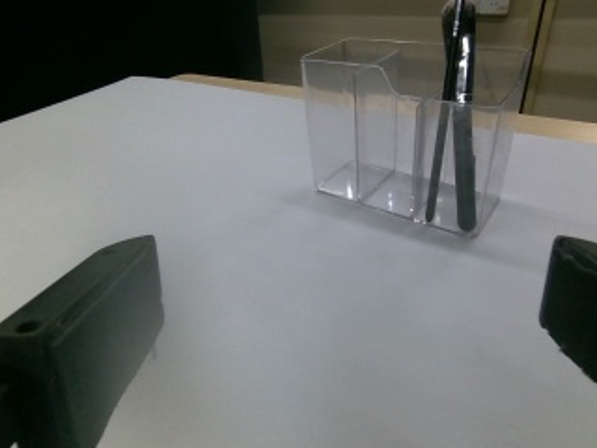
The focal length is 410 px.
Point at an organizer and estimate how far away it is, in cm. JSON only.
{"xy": [377, 107], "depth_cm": 24.2}
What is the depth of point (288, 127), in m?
0.425
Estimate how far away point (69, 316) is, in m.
0.062
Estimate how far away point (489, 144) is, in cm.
21.5
